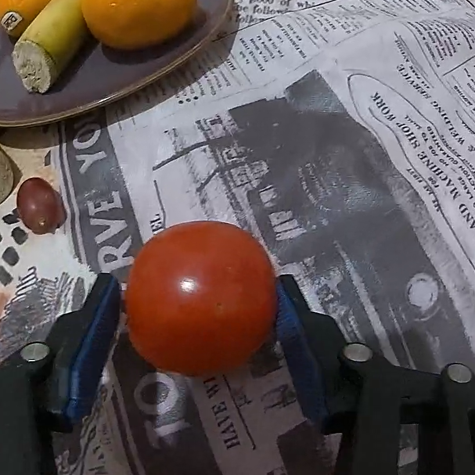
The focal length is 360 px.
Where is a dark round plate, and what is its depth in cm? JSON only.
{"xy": [101, 75], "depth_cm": 19.6}
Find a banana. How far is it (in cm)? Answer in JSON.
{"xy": [56, 33], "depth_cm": 18.2}
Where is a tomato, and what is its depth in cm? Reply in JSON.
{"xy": [201, 298], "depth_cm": 9.1}
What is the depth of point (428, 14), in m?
0.18
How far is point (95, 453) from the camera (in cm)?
9.9
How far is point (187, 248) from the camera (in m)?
0.10
